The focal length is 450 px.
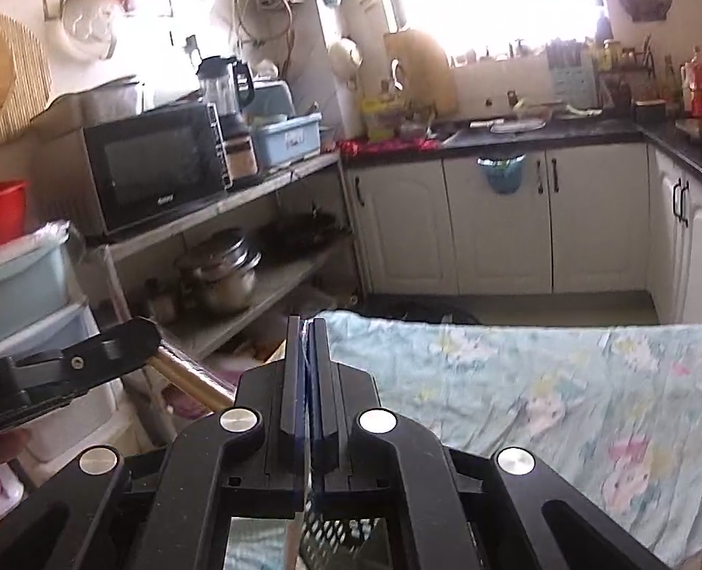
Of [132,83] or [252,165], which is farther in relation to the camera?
[252,165]

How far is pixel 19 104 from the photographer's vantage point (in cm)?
91.9

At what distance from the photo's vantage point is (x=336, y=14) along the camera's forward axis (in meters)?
1.96

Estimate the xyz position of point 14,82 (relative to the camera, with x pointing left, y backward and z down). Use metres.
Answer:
(0.934, -0.880, -0.536)

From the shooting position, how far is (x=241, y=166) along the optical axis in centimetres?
133.3

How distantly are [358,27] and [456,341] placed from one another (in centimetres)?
195.0

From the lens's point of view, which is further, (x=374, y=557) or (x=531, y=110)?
(x=531, y=110)

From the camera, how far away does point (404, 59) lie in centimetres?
201.6

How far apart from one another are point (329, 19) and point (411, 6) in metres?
0.47

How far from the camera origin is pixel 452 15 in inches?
76.30

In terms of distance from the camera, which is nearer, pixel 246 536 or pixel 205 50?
pixel 246 536

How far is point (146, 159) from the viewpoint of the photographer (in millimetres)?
975

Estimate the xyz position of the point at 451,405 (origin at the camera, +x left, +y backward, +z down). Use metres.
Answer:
(-0.140, -0.591, 0.168)

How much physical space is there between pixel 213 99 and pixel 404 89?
104.7 cm

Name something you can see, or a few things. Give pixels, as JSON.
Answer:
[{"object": "chopstick", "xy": [292, 558]}, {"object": "dark plastic mesh basket", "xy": [345, 558]}]

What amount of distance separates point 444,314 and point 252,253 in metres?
0.88

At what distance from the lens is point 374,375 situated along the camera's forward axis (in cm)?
69.5

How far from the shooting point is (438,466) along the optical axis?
0.229 ft
